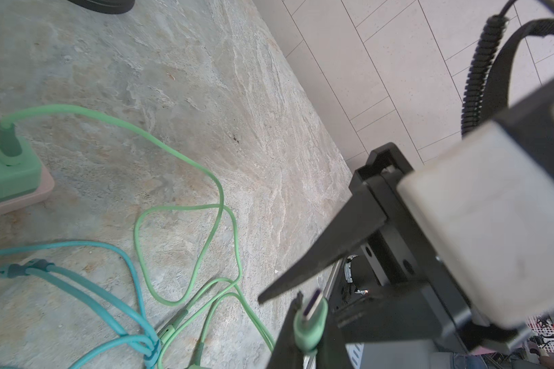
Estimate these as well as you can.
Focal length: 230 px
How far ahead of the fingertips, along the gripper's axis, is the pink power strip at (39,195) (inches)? 3.6
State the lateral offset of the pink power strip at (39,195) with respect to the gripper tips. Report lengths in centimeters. left by 21.2
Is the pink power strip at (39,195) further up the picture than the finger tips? yes
